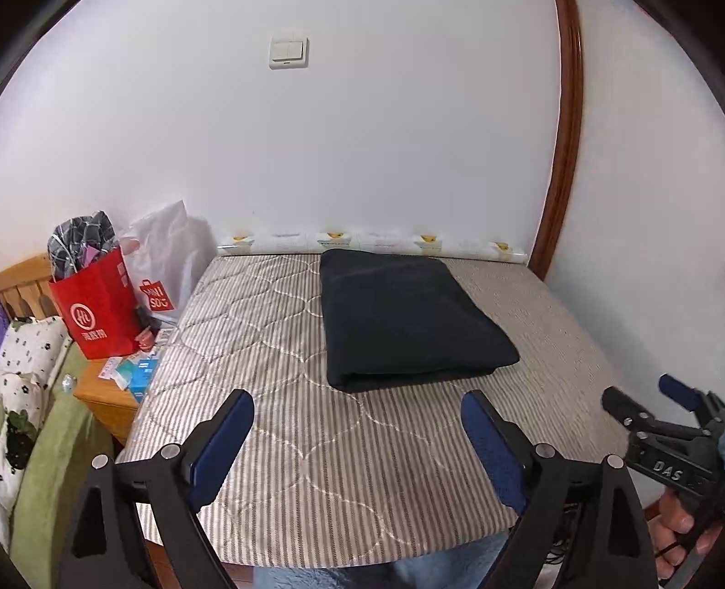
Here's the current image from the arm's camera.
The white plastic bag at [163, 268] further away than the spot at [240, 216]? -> no
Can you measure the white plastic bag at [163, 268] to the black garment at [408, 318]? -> 54.1cm
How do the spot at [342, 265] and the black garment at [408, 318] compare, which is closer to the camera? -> the black garment at [408, 318]
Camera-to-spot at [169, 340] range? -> 38.0cm
